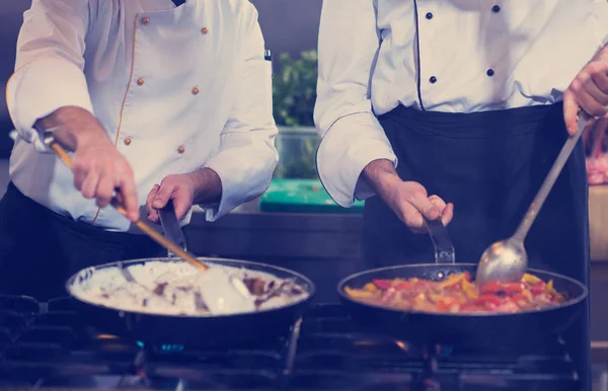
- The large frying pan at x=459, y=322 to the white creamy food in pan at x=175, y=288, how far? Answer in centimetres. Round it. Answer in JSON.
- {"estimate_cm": 37}
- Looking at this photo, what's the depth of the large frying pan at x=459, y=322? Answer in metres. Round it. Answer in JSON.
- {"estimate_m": 1.42}
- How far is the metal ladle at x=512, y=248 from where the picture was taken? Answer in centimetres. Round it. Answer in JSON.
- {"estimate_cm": 171}
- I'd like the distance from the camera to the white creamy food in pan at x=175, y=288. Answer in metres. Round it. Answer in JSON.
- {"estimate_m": 1.55}
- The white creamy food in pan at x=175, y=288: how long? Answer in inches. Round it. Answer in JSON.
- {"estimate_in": 12}
